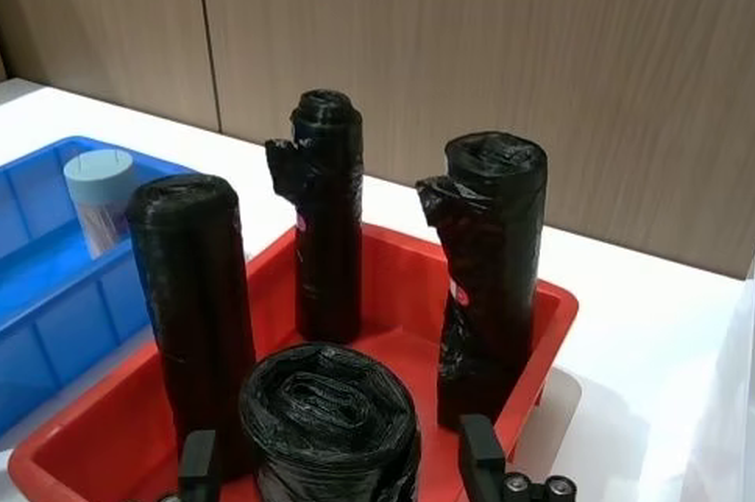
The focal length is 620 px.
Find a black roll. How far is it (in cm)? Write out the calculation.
Position in the image: (328, 460)
Edges: (256, 463), (421, 447)
Size in the image = √((421 − 256)² + (463 − 447)²) = 166 px
Physical size ≈ 4.1 cm
Depth = focal length × physical size / size in the image = 620 × 4.1 / 166 = 15.3 cm
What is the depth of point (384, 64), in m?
0.540
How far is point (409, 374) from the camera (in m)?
0.380
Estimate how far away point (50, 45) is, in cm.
79.0
